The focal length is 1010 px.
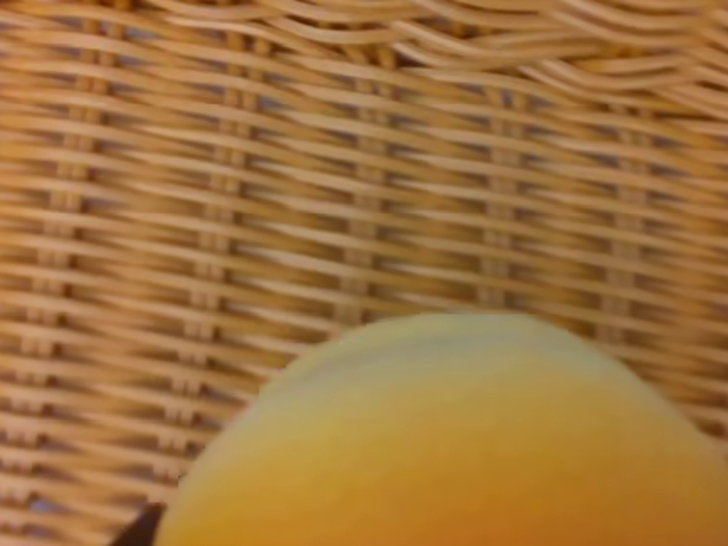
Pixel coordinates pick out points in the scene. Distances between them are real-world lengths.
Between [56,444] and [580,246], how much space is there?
0.103 m

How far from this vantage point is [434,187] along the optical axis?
18.7cm

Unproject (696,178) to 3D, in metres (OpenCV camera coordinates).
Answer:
(0.062, -0.018, 0.187)

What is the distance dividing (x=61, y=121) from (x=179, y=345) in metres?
0.046

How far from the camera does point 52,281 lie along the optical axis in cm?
18.9

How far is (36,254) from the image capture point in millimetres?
189

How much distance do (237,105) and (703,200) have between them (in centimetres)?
8.8

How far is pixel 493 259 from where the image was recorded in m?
0.187

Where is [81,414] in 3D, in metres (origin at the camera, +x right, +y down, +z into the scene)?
(-0.051, 0.026, 0.189)

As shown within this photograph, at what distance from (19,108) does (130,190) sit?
0.024 m

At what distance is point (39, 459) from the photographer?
189mm

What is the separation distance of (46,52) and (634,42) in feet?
0.346

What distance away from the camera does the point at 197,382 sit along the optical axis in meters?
0.188

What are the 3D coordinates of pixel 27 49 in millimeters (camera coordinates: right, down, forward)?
(-61, -40, 189)

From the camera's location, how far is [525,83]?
0.604ft

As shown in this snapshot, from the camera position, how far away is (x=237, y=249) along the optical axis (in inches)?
7.40

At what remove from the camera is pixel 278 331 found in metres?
0.189
